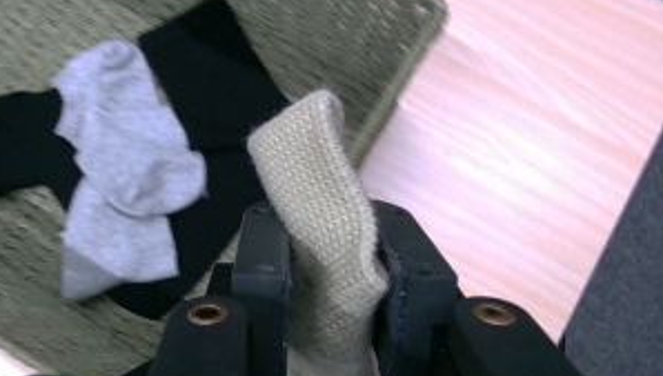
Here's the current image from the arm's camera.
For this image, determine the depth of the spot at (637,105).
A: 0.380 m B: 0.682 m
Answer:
A
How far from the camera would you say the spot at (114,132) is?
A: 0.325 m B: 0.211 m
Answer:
A
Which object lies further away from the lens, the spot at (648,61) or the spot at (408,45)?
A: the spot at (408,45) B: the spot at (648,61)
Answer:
B
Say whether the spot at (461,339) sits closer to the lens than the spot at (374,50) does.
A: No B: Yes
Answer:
B
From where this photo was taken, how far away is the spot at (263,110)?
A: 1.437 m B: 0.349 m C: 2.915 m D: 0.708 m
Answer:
B
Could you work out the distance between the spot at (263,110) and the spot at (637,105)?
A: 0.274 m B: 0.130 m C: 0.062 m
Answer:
A
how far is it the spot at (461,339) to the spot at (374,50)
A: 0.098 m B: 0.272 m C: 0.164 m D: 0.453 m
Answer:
B
